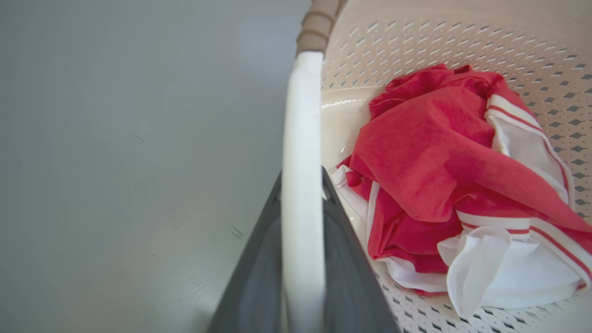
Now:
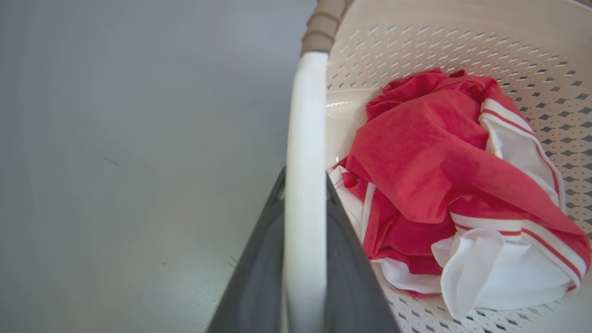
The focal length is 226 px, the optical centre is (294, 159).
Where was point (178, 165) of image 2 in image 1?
[199, 126]
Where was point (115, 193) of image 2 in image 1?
[162, 140]
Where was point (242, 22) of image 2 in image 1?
[239, 46]
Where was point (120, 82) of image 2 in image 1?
[168, 77]
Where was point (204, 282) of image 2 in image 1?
[211, 197]
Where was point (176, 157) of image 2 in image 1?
[198, 121]
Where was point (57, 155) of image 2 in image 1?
[130, 116]
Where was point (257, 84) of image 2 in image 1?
[247, 82]
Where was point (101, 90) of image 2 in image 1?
[157, 81]
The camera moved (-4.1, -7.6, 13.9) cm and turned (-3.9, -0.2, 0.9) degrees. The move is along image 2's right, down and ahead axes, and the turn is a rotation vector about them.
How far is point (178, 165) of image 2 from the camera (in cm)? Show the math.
Same point in image 1: (199, 126)
Lens distortion: small
Without the rotation = (199, 126) rotated by (3.9, 0.2, -0.9) degrees = (198, 112)
Shift in y = 112 - 165 = -53 px
Pixels from centre = 112 - 159 = -47 px
Depth = (focal length · move down - pixels from centre · move ahead) / shift = (226 · (-7.6) - (-47) · 13.9) / (-53) = (-1717.6 - (-653.3)) / (-53) = -1064.3 / (-53) = 20.1 cm
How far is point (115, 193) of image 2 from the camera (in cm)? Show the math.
Same point in image 1: (162, 140)
Lens distortion: small
Without the rotation = (162, 140) rotated by (3.9, 0.2, -0.9) degrees = (162, 127)
Shift in y = 127 - 193 = -66 px
Pixels from centre = 127 - 159 = -32 px
Depth = (focal length · move down - pixels from centre · move ahead) / shift = (226 · (-7.6) - (-32) · 13.9) / (-66) = (-1717.6 - (-444.8)) / (-66) = -1272.8 / (-66) = 19.3 cm
